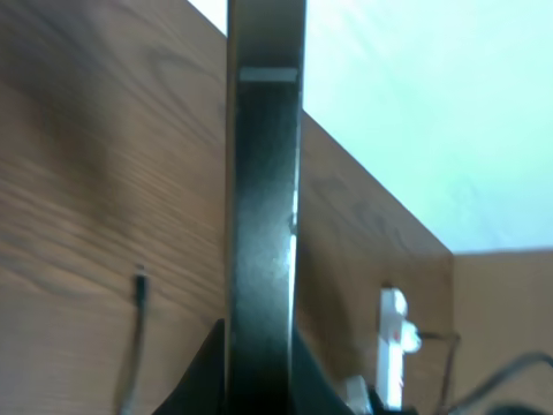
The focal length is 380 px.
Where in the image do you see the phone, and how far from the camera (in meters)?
(265, 219), 0.058 meters

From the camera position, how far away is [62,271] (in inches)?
11.52

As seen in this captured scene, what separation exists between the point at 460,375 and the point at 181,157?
945 millimetres

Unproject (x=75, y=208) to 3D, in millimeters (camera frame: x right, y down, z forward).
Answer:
(-170, 0, 306)

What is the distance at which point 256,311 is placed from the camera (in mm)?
60

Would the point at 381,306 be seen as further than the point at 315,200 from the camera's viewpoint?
Yes

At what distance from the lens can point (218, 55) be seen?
0.460 m

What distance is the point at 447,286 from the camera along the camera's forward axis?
1.039 m

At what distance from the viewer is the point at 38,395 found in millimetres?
269

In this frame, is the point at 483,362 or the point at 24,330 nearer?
the point at 24,330

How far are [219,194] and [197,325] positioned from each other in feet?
0.484

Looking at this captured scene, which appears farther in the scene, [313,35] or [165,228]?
[313,35]

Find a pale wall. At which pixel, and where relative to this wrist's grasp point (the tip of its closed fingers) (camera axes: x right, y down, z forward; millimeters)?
(462, 115), offset (276, -167, 462)

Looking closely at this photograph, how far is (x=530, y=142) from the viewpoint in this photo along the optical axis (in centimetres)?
59.7

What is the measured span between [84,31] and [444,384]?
1.009m

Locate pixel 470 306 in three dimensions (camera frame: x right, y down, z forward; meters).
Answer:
(0.518, 0.264, 1.024)

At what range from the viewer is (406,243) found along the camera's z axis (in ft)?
2.783

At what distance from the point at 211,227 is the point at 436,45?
13.20 inches

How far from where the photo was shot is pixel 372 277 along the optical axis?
70.5 centimetres
